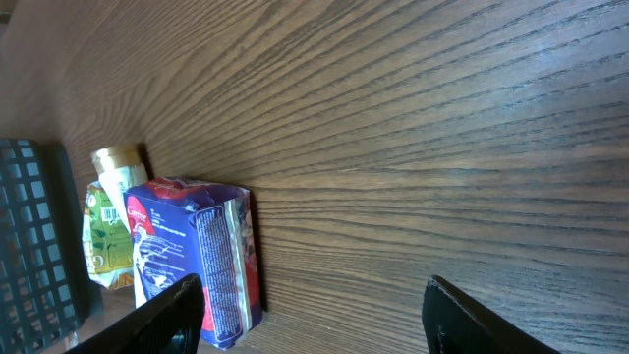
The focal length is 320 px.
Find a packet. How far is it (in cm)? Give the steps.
Position in the image: (108, 247)
Opposite edges: (94, 182), (116, 288)
Size in the image = sqrt((116 - 94)^2 + (288 - 182)^2) = 108 px
Physical size: about 13.3 cm
Depth = focal length * physical size / size in the image = 320 * 13.3 / 108 = 39.4 cm
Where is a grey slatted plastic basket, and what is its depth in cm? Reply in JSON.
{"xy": [49, 293], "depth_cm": 52.0}
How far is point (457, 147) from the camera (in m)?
0.161
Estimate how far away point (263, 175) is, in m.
0.252
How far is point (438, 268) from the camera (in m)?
0.178
